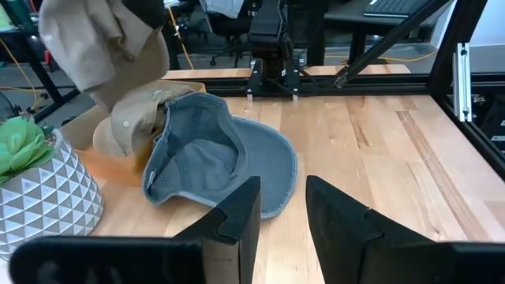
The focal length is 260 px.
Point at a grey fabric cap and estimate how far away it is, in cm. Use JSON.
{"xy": [216, 149], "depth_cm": 43.2}
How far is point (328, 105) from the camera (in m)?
0.573
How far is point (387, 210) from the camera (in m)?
0.342
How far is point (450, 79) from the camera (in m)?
0.538
